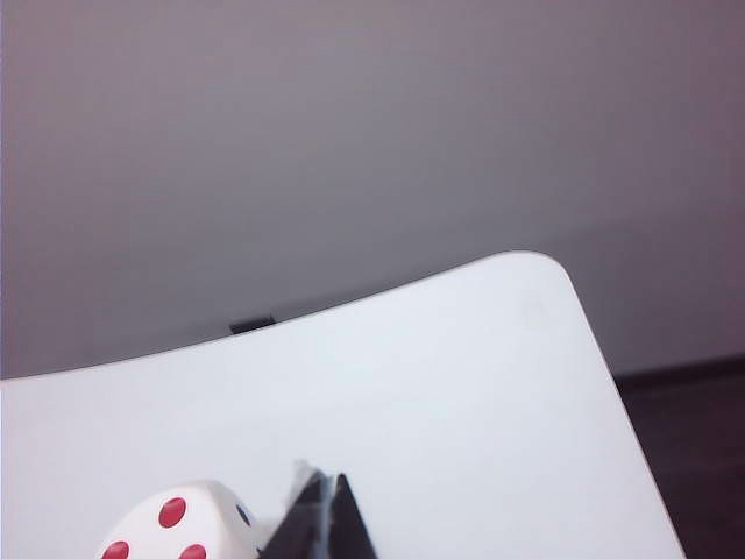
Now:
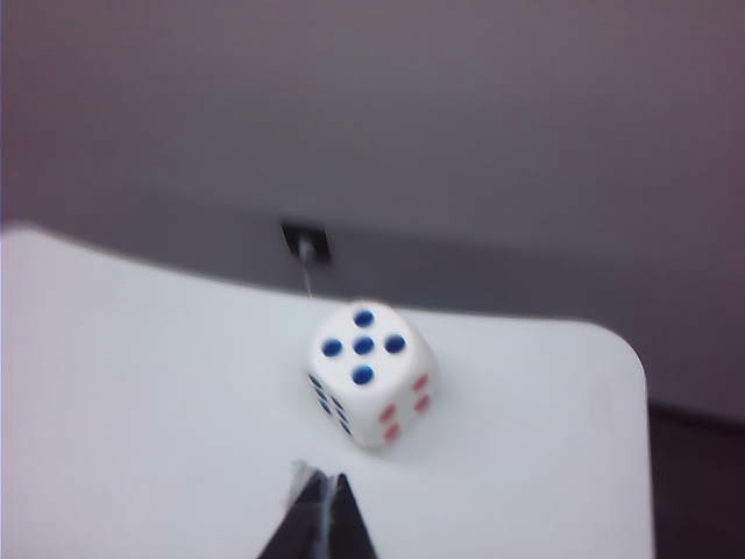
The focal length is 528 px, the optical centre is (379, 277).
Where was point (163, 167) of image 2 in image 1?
[91, 313]
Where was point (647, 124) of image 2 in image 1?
[496, 99]
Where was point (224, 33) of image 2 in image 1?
[105, 158]
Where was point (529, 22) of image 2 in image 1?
[358, 49]
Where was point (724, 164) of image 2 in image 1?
[577, 109]
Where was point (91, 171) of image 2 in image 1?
[25, 347]
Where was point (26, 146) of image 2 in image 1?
out of view
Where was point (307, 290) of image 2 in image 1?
hidden
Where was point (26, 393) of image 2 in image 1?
out of view
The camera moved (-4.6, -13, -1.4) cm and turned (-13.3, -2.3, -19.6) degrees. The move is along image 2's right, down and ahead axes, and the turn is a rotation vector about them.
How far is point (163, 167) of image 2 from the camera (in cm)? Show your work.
Same point in image 1: (91, 313)
Lens distortion: small
With the camera's turn undone = (91, 313) rotated by (13.3, 2.3, 19.6) degrees = (134, 95)
Shift in y = 95 - 167 = -72 px
Pixels from centre = 95 - 277 = -182 px
Depth = (focal length · move down - pixels from centre · move ahead) / shift = (528 · (-13) - (-182) · (-1.4)) / (-72) = (-6864 - 254.8) / (-72) = -7118.8 / (-72) = 98.9 cm
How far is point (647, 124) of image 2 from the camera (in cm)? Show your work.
Same point in image 1: (496, 99)
Lens distortion: small
With the camera's turn undone = (496, 99) rotated by (13.3, 2.3, 19.6) degrees = (614, 10)
Shift in y = 10 - 124 = -114 px
Pixels from centre = 10 - 277 = -267 px
Depth = (focal length · move down - pixels from centre · move ahead) / shift = (528 · (-13) - (-267) · (-1.4)) / (-114) = (-6864 - 373.8) / (-114) = -7237.8 / (-114) = 63.5 cm
